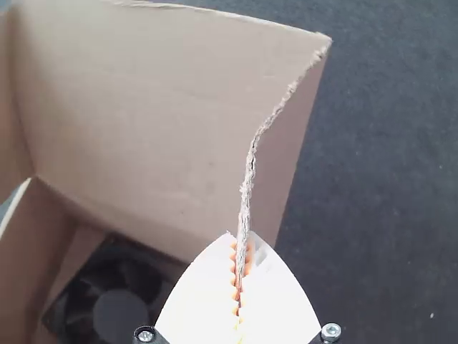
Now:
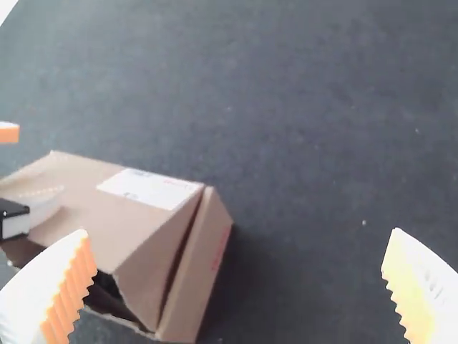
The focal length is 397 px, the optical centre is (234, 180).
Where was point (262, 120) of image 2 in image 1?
[335, 163]
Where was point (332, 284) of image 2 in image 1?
out of view
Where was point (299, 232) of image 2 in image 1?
[362, 321]
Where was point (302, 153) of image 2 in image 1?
[379, 219]
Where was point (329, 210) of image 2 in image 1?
[399, 297]
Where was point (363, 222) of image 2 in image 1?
[432, 315]
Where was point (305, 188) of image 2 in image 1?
[378, 265]
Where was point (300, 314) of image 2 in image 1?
out of view
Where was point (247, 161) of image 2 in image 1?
[311, 217]
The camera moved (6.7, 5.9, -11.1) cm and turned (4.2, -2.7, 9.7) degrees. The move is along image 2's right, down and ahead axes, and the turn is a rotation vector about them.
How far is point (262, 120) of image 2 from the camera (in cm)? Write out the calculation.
In image 1: (335, 163)
Lens distortion: small
With the camera's turn undone = (335, 163) rotated by (-4.2, 2.7, -9.7) degrees = (353, 173)
Shift in x = 353 - 262 = 91 px
Pixels from centre = 353 - 234 = 119 px
Depth = (focal length · move right - pixels from centre · move ahead) / shift = (397 · 6.7 - 119 · (-11.1)) / 91 = (2659.9 - (-1320.9)) / 91 = 3980.8 / 91 = 43.7 cm
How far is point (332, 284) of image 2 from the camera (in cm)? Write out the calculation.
In image 1: out of view, so can't triangulate
Depth ≈ 34.0 cm
